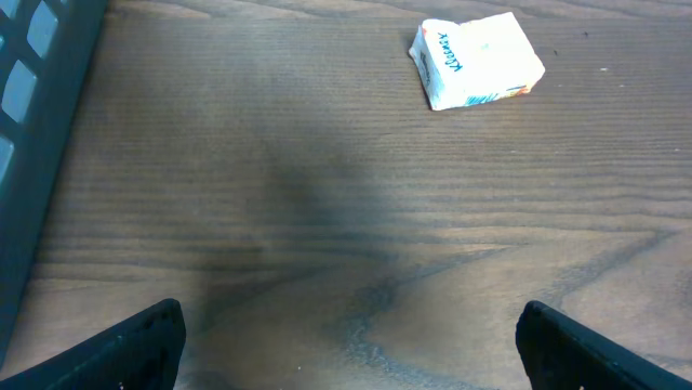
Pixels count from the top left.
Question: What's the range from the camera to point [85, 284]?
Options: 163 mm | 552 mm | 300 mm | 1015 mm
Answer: 163 mm

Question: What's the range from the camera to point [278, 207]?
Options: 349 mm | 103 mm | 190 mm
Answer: 190 mm

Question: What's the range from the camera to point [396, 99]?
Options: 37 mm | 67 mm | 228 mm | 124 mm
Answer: 228 mm

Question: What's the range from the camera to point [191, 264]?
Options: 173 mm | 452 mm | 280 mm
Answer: 173 mm

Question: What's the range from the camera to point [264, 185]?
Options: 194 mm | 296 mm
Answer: 194 mm

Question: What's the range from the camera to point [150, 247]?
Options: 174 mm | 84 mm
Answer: 174 mm

